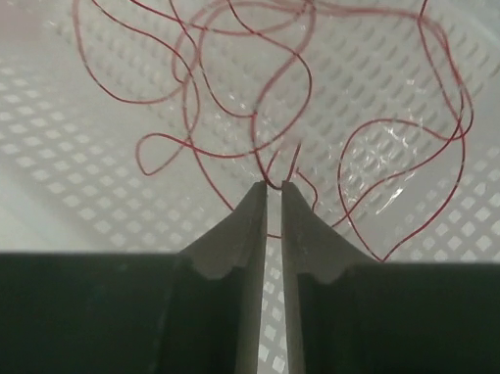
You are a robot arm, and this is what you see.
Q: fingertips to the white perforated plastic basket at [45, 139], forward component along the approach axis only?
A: 5.6 cm
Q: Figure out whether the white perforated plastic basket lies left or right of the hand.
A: left
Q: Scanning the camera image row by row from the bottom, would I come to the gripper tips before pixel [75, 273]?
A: no
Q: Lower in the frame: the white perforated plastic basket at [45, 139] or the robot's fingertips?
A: the robot's fingertips
